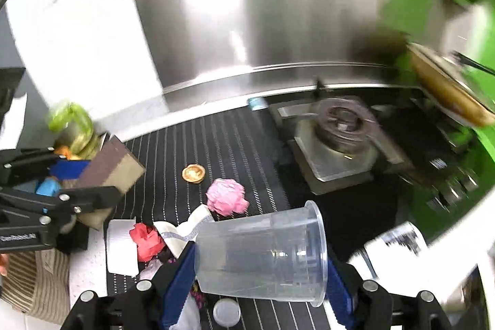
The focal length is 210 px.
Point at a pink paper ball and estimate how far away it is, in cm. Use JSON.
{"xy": [227, 196], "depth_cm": 26.8}
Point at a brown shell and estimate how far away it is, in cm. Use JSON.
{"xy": [193, 174], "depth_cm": 32.1}
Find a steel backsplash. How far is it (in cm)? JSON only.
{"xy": [256, 22], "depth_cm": 31.5}
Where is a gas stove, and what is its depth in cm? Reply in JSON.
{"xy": [341, 138], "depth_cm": 30.7}
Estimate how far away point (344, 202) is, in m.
0.29
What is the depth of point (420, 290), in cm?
21.1
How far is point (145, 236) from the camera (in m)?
0.24
